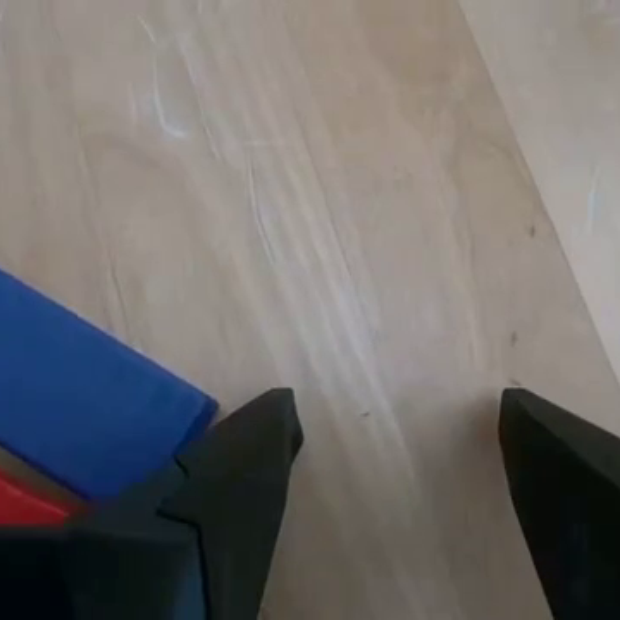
Q1. Once the photo is flipped left to right, which side of the frame holds the blue block seen at (81, 405), left or right?
A1. right

Q2. To put the blue block seen at (81, 405) dead centre, is aiming the camera a bit more to the right the correct fix?
A2. no

